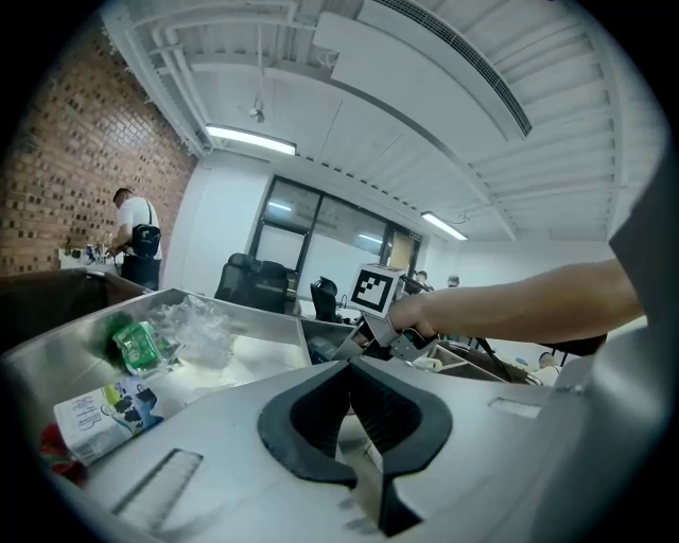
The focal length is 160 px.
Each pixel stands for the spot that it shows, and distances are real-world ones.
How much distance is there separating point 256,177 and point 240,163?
393mm

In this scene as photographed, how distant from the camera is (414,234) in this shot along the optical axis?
137.74 inches

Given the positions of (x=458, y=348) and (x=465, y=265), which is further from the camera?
(x=465, y=265)

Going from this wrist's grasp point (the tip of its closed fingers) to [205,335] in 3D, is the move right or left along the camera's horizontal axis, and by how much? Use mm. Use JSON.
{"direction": "left", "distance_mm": 246}

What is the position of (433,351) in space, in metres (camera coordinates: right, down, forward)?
(0.281, 0.247, 0.423)

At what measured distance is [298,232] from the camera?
2767 millimetres

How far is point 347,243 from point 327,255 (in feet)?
1.50

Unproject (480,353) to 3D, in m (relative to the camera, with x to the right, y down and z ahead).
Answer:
(0.584, 0.348, 0.505)

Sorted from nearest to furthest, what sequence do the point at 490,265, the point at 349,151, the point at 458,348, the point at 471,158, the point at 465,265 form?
1. the point at 458,348
2. the point at 471,158
3. the point at 349,151
4. the point at 490,265
5. the point at 465,265

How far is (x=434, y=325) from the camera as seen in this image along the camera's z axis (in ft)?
0.66

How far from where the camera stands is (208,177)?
192.1 centimetres

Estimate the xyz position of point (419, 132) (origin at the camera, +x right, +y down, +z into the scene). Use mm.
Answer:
(734, -1319, 1134)

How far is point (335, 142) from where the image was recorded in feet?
5.87

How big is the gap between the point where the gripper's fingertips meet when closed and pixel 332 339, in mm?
335

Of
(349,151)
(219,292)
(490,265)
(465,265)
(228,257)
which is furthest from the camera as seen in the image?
(465,265)

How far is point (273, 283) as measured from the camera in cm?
160.7

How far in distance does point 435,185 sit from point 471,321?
8.567ft

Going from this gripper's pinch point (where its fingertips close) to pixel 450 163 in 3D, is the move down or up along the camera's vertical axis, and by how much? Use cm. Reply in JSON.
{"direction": "up", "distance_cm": 123.8}

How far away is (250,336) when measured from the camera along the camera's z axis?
34.5cm

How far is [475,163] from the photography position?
1331mm

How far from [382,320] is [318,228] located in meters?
2.83

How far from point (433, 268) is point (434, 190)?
1918mm

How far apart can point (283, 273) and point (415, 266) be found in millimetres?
3029

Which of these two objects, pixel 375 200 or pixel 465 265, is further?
pixel 465 265

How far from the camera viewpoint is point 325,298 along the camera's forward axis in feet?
5.11

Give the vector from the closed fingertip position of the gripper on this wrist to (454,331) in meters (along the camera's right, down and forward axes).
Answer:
(0.146, 0.029, 0.075)

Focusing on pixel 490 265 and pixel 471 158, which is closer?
pixel 471 158
